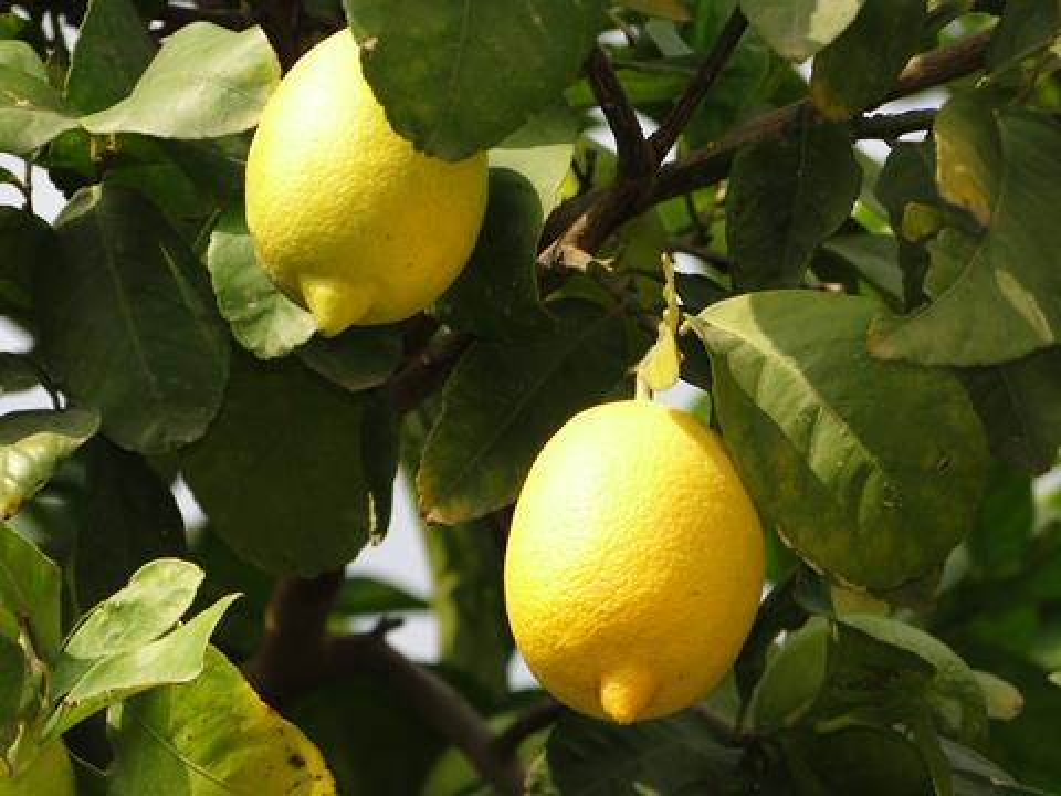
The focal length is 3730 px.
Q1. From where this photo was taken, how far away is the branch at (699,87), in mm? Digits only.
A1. 1081

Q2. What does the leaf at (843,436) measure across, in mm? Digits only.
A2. 61

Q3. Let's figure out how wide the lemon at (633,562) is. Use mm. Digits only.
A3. 67

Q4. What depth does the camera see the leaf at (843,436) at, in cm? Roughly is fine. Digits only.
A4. 101

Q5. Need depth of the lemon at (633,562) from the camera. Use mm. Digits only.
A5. 977

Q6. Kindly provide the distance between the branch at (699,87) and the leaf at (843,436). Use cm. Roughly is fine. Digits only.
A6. 13

